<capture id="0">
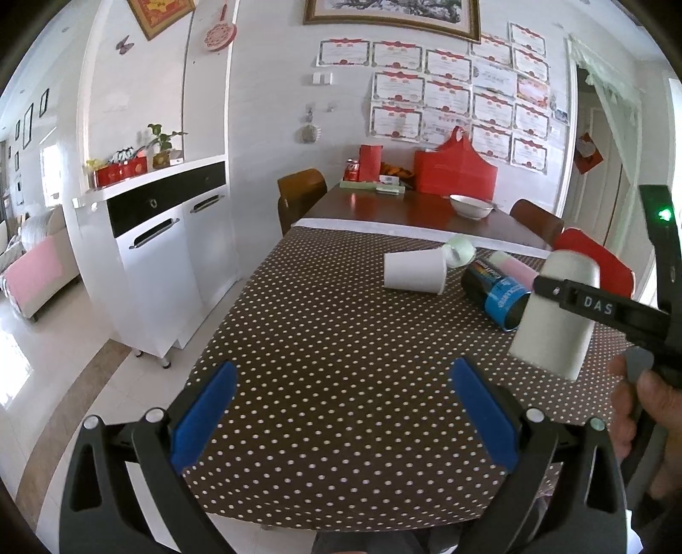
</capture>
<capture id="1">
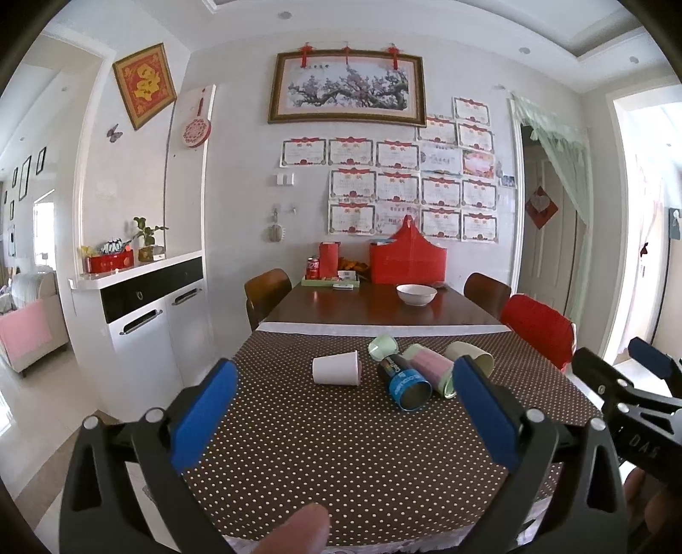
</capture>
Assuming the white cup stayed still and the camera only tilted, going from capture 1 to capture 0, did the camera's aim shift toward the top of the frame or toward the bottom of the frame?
toward the bottom of the frame
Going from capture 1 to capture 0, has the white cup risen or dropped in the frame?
risen
